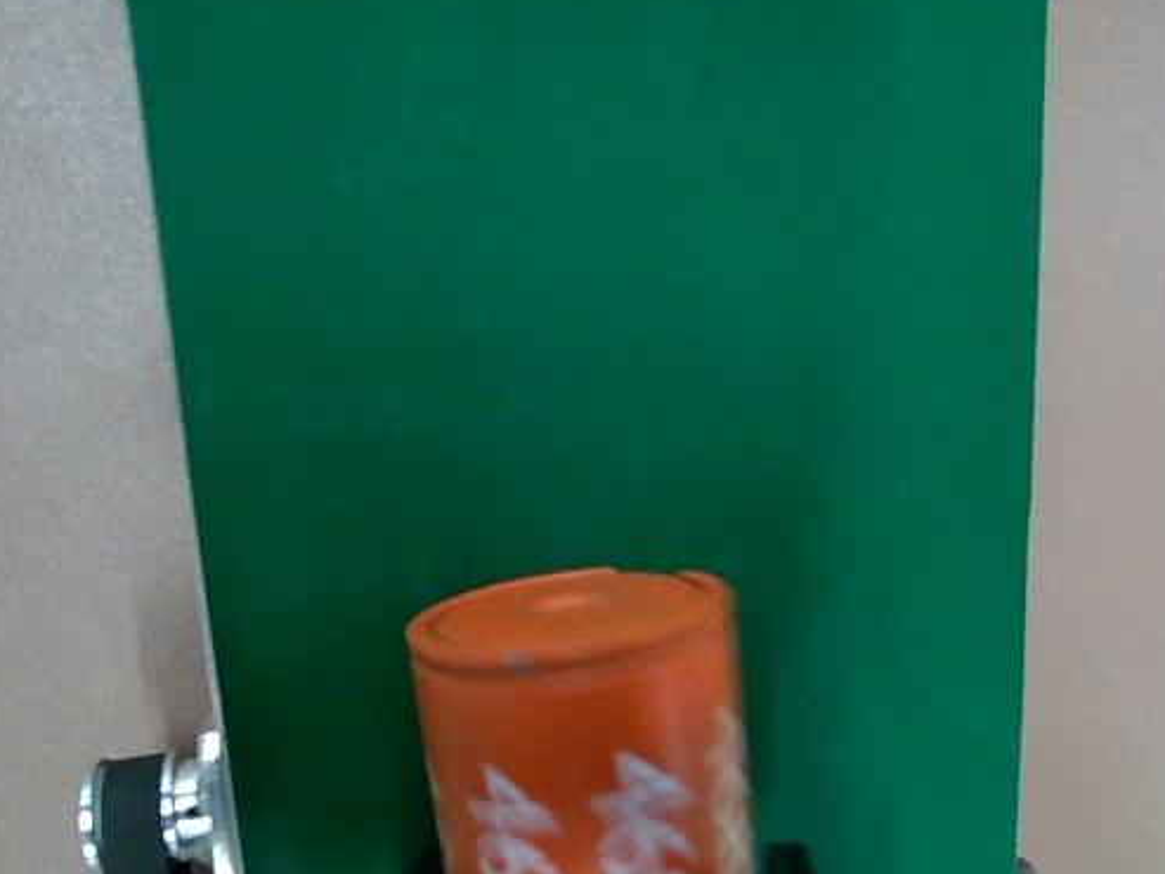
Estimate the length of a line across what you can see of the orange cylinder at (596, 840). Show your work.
Actual span ≈ 4.2 cm
Endpoints: (442, 854), (748, 828)
Apparent span = √((748 − 442)² + (854 − 828)²) = 307 px
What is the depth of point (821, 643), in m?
0.17
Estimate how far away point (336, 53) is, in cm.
12.7
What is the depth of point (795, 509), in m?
0.16
